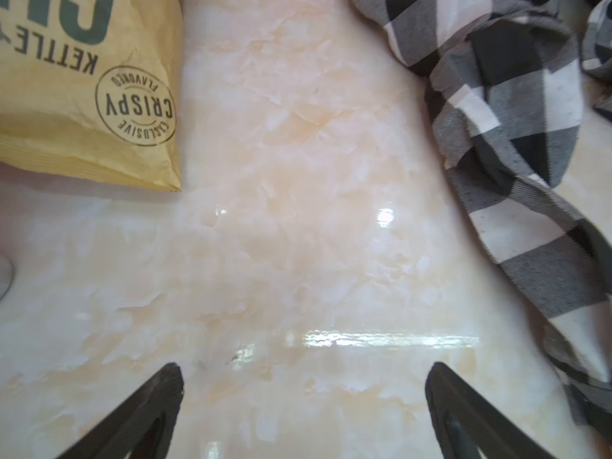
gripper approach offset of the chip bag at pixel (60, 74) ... 0.103 metres.
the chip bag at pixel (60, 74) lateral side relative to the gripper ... Left.
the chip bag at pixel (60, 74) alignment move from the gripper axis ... Left 0.139 metres, up 0.094 metres.
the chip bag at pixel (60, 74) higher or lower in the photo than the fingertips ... Higher.
